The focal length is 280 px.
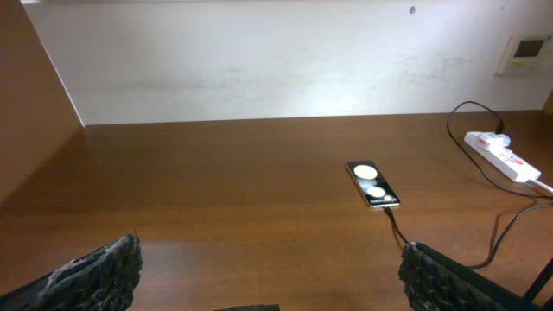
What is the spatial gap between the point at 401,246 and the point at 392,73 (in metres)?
0.603

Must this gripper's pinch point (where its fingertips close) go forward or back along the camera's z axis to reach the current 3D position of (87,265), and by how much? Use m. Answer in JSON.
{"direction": "back", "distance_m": 0.024}

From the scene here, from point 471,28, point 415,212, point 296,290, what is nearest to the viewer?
point 296,290

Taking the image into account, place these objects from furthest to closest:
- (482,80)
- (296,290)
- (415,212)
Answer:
1. (482,80)
2. (415,212)
3. (296,290)

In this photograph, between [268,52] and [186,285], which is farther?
[268,52]

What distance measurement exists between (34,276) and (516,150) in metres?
1.151

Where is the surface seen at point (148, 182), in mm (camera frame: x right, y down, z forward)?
(-311, 65, 672)

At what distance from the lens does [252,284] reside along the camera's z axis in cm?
45.2

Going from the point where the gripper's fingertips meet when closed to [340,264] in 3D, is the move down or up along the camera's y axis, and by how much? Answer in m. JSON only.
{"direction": "down", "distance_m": 0.154}

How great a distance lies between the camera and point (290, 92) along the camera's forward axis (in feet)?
3.010

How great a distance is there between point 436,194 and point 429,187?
0.082 feet

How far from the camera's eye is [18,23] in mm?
706

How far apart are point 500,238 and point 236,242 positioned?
49.4 centimetres

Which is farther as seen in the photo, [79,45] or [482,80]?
[482,80]

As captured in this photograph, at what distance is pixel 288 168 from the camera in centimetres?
72.1

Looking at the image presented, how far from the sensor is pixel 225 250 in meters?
0.508

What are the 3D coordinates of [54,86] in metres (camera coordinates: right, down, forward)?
(-0.647, -0.200, 0.803)

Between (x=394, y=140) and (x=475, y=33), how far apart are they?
0.423 m

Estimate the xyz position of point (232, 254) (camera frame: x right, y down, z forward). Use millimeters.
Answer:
(-81, 176, 501)

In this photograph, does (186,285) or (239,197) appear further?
(239,197)

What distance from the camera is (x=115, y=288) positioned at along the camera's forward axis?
3.20 inches

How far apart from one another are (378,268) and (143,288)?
391 millimetres

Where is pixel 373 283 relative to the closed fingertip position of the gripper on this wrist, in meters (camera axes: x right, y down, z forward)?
(0.157, 0.174, 0.358)

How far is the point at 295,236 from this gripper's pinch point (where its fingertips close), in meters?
0.457

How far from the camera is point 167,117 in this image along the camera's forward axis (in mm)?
929

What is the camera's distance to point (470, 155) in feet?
2.524

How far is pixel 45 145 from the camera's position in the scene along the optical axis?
75.0cm
